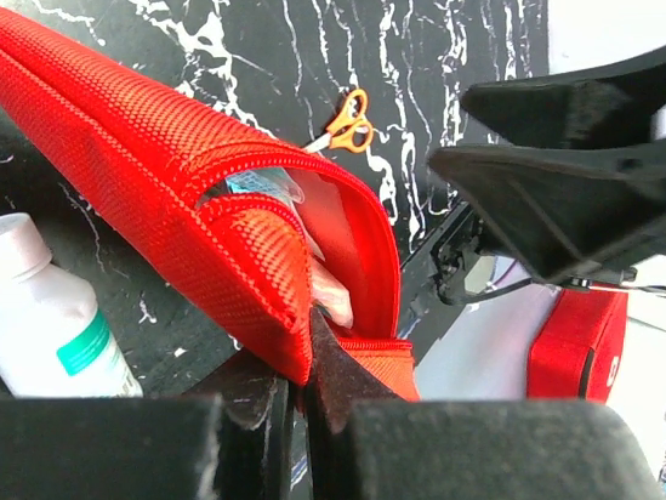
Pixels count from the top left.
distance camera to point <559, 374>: 787 millimetres
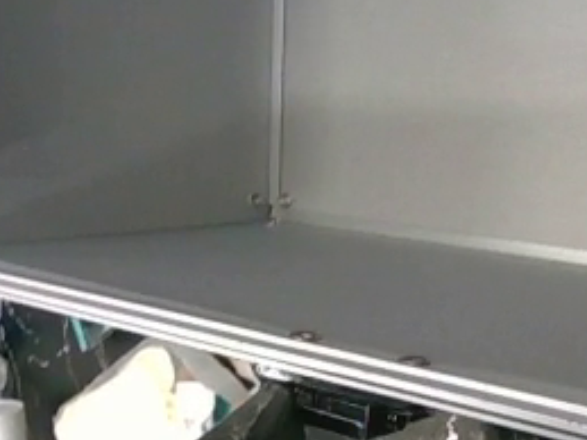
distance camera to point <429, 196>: 254 millimetres
